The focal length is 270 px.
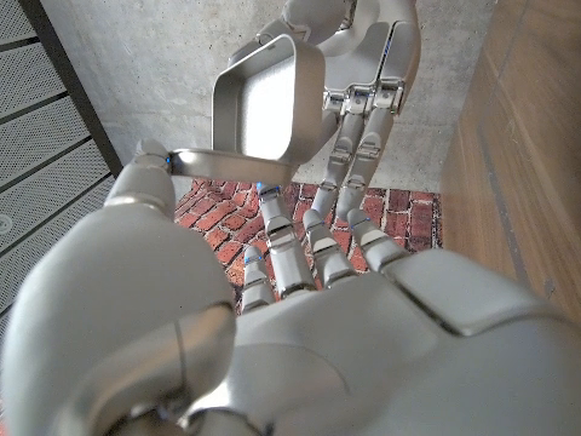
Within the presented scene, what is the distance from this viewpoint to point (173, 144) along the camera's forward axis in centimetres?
117.2

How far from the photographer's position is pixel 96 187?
4.078 feet

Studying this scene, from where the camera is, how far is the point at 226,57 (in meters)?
0.878

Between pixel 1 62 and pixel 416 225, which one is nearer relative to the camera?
pixel 416 225

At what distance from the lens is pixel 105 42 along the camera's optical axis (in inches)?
38.73

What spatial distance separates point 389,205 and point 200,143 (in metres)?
0.774

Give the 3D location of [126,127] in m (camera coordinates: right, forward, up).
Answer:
(-0.783, 1.208, 0.394)

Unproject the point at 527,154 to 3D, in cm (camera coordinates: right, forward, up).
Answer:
(29.4, 37.9, 7.3)

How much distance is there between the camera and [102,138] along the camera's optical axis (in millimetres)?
1255

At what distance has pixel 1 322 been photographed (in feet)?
3.114

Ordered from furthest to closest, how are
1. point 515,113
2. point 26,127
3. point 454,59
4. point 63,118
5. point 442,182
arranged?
point 63,118, point 26,127, point 442,182, point 454,59, point 515,113

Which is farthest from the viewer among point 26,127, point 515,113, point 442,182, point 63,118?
point 63,118

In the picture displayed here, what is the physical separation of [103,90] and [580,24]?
55.94 inches

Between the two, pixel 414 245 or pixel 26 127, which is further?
pixel 26 127

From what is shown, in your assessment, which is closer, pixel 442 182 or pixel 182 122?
pixel 442 182

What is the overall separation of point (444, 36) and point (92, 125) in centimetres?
141.3

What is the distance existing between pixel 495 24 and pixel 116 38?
1.155 metres

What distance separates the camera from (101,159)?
124.8 centimetres

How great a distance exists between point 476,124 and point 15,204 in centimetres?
153.3

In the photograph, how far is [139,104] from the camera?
1101mm

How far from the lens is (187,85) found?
98.1 cm

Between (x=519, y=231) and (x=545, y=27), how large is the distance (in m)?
0.254

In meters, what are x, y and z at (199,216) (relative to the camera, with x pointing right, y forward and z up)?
(-0.321, 0.906, 0.005)
